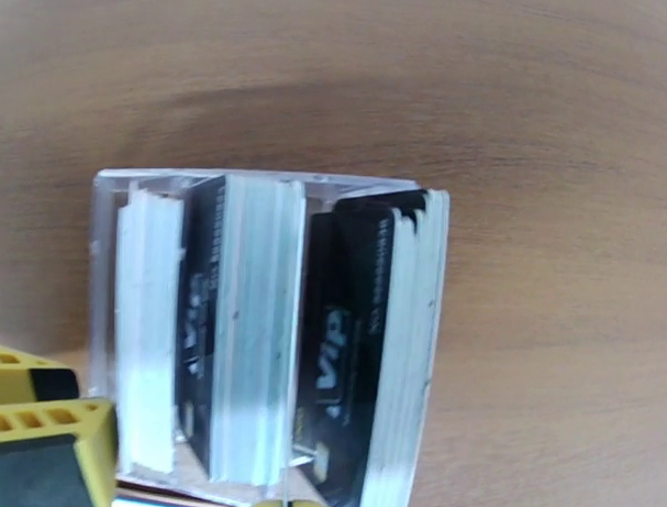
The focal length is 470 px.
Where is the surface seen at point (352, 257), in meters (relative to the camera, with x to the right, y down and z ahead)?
(0.005, 0.001, 0.120)

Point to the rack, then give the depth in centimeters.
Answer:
(102, 275), 18.3 centimeters

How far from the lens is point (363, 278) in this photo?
0.117m

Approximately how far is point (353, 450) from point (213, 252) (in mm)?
65

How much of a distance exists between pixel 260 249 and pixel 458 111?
11.8 cm

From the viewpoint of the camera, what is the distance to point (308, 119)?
18.7cm

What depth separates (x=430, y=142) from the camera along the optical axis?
0.625ft

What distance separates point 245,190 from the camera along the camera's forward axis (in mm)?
121

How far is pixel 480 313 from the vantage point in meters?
0.193

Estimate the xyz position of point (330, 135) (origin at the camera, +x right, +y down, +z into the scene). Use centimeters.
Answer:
(-0.1, -4.8, 18.8)

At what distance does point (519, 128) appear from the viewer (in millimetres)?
193

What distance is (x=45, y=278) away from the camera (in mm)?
181

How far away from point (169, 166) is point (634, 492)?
31.6 cm

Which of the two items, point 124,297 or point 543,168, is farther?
point 543,168

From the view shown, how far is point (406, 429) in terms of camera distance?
113mm

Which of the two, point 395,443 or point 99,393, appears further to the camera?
point 99,393

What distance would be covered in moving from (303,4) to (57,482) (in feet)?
0.671

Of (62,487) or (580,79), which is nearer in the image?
(62,487)
